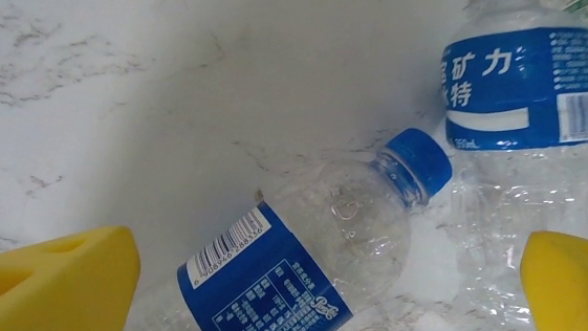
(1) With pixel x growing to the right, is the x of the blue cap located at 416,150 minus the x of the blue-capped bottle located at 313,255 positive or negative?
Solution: Positive
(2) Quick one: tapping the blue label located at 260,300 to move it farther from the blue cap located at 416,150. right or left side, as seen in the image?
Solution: Right
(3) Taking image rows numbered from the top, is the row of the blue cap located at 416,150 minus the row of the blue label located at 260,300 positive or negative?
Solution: Negative
